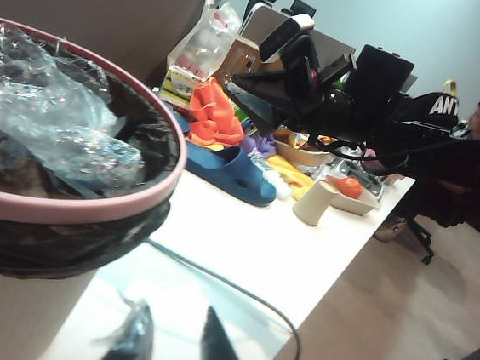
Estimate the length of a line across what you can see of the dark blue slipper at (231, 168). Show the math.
True span ≈ 10.0 cm
Edge pixels: (220, 188), (242, 150)
Span in pixels = √((242 − 220)² + (188 − 150)²) = 44 px
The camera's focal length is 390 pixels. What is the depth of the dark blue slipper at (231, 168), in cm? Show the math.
Depth = focal length × true span / span in pixels = 390 × 10.0 / 44 = 88.6 cm
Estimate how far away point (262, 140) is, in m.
1.092
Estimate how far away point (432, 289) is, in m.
2.904
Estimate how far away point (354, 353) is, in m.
1.896
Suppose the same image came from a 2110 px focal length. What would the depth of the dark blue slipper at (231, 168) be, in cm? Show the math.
Depth = focal length × true span / span in pixels = 2110 × 10.0 / 44 = 479.5 cm
